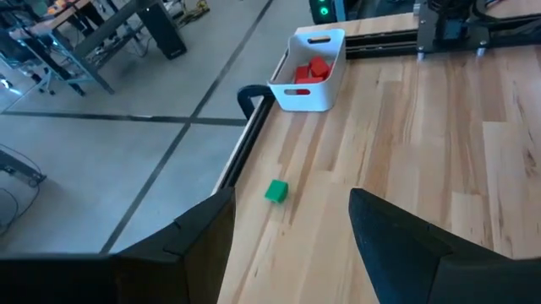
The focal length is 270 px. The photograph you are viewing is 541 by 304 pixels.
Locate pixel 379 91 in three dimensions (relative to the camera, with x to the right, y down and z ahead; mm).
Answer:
(225, -133, 575)

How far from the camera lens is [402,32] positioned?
0.65 meters

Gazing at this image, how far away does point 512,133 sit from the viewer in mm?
423

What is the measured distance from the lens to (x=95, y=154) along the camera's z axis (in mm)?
2476

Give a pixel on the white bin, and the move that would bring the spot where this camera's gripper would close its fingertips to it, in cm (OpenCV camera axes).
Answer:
(308,72), offset (8.0, -22.3, 56.6)

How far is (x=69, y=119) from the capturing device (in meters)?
3.14

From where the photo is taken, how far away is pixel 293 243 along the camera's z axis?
16.98 inches

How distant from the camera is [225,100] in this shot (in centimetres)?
233.5

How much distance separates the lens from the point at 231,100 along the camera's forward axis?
7.591 feet

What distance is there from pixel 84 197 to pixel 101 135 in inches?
30.12

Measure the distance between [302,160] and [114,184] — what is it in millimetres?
2059

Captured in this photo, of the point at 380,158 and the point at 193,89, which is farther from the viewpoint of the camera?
the point at 193,89

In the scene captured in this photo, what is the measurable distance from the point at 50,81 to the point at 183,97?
2589 millimetres

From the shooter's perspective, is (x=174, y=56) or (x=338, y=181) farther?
(x=174, y=56)

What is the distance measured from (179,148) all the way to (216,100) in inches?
21.74

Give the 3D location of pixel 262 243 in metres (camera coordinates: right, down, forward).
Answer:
(-0.016, 0.146, 0.449)

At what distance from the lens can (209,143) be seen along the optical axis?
205.3 centimetres

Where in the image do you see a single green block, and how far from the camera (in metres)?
(276, 192), 0.478 metres

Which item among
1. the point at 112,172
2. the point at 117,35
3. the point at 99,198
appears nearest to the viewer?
the point at 99,198
